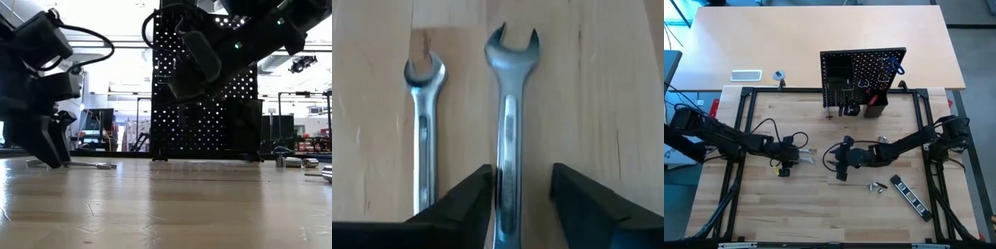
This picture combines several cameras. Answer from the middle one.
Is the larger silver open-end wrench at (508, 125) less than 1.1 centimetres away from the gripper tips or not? No.
